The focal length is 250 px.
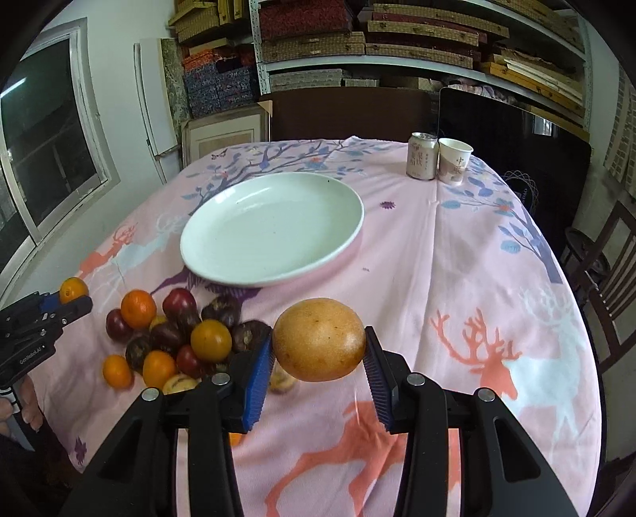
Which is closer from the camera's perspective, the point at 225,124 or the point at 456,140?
the point at 456,140

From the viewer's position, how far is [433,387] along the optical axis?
0.07 meters

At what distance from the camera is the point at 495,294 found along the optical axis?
0.23m

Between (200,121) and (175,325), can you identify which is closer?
(175,325)

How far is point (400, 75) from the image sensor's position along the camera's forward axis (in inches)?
36.11

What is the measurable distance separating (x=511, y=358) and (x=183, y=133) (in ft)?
5.94

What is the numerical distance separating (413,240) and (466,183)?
249 mm

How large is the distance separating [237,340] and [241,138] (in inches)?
52.27

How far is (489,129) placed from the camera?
0.79 m

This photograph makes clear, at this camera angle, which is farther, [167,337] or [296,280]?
[296,280]

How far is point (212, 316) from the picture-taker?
0.741 ft

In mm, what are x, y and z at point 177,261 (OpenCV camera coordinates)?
(-210, -14, 319)

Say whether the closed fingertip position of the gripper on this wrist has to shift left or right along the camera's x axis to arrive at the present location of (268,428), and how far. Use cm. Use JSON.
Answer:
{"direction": "left", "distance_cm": 4.1}

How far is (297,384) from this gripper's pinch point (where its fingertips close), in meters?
0.09

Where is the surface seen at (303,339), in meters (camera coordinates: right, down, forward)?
(-0.007, 0.029, 0.103)

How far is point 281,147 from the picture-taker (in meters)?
0.63

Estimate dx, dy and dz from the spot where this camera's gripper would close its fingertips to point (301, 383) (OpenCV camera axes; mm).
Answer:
(-16, 59, 62)

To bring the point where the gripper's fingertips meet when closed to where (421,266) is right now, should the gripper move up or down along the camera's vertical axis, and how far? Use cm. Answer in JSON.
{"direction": "up", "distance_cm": 4.2}

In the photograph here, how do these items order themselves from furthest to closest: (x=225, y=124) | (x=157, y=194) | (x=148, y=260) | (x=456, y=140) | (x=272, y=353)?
(x=225, y=124) > (x=157, y=194) > (x=456, y=140) > (x=148, y=260) > (x=272, y=353)

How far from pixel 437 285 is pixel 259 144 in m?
0.68

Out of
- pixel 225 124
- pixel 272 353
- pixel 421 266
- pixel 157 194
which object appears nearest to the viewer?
pixel 272 353

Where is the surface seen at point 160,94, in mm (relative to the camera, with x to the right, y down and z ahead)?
(-997, -1106, 986)

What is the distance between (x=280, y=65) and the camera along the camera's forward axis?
3.094 ft

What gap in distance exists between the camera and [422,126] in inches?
38.47

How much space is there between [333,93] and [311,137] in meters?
0.27

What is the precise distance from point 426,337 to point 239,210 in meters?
0.34

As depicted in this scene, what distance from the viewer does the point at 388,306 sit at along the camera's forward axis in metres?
0.24
